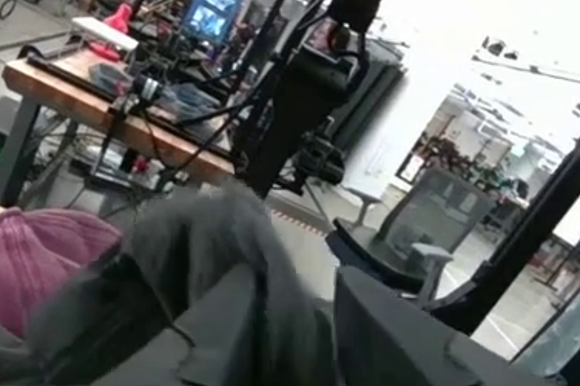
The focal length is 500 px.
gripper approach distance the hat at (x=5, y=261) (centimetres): 12
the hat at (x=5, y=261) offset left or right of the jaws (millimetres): 130 left
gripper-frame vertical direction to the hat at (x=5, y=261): down
